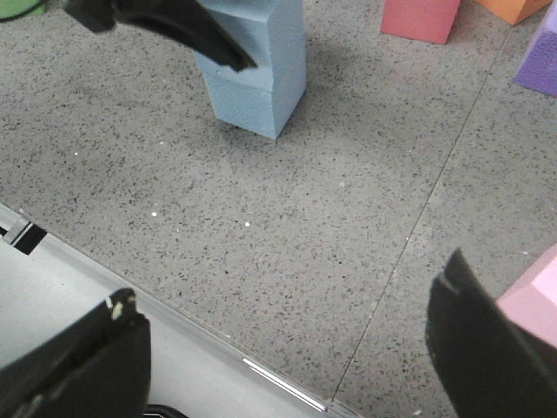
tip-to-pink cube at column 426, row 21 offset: right by 0.13 meters, then up by 0.08 meters, then forward by 0.31 meters
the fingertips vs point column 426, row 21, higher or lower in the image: lower
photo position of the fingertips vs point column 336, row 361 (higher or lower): higher
